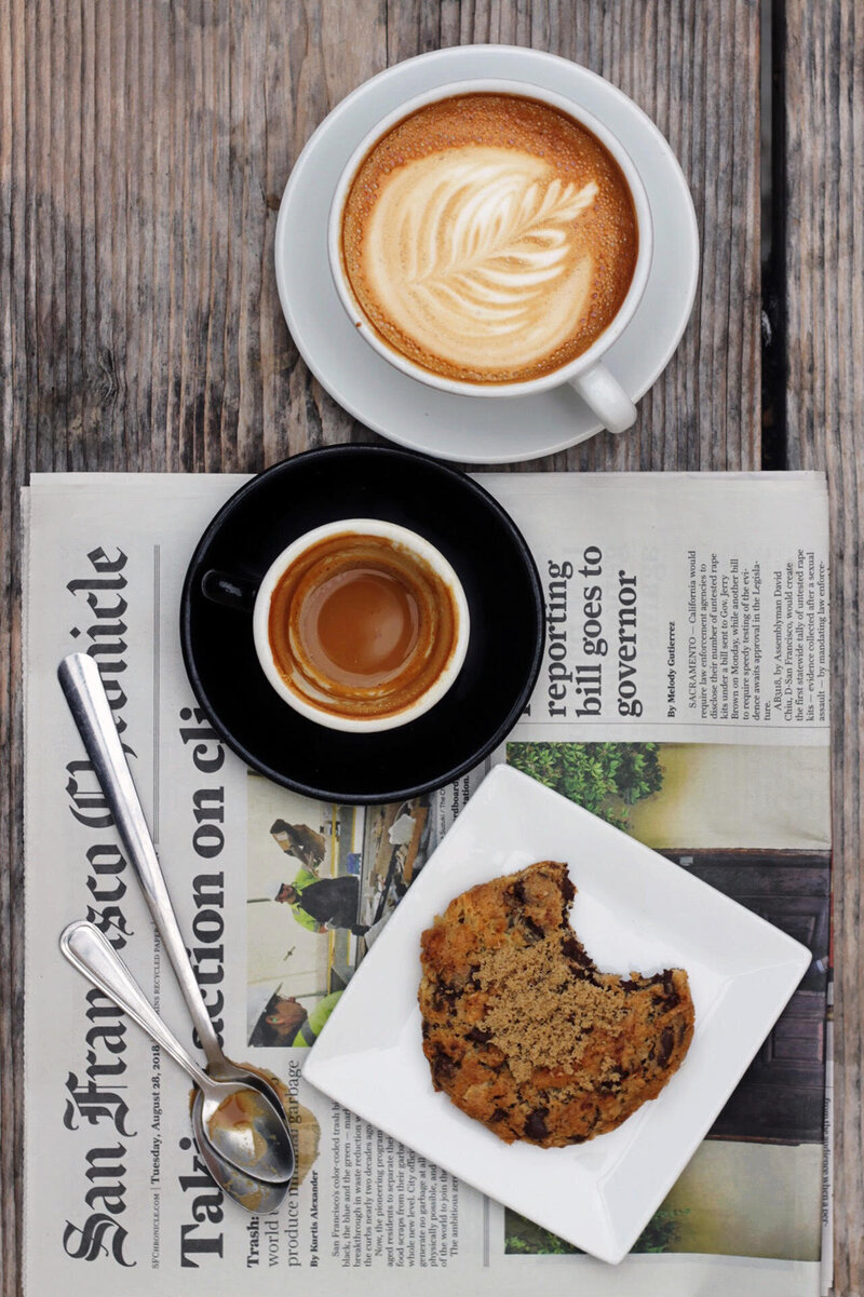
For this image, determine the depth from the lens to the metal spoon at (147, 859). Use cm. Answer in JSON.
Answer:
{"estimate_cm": 51.8}
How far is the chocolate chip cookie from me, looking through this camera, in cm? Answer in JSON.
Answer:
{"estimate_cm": 50.3}
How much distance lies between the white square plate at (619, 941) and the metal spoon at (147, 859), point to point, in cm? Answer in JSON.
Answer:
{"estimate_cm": 17.2}
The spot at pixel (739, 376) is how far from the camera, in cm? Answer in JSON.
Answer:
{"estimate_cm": 52.1}
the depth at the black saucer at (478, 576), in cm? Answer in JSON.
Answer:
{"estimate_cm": 50.7}
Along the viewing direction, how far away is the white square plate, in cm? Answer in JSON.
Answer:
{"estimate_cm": 52.2}
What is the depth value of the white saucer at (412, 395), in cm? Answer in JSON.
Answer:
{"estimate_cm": 49.7}
